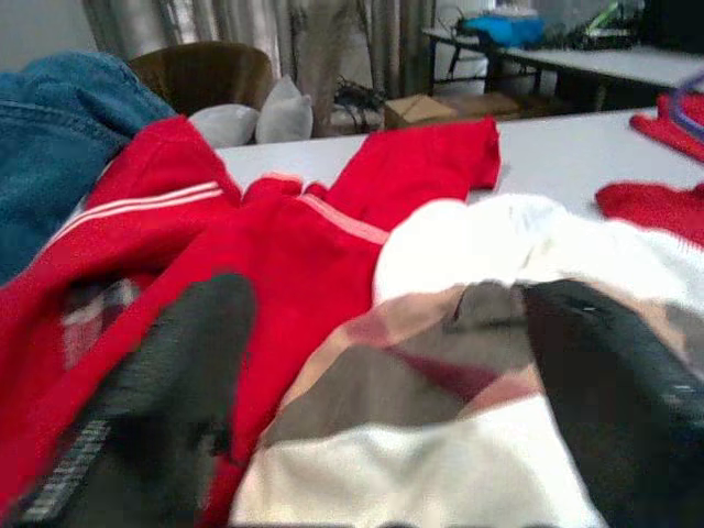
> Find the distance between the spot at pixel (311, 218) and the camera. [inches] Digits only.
10.2
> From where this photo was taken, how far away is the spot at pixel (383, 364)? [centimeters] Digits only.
14.7
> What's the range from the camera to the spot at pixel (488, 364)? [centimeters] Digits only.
14.5
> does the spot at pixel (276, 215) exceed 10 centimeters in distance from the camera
yes
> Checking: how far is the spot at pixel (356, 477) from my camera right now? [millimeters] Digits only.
115
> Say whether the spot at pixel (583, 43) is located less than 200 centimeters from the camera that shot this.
yes
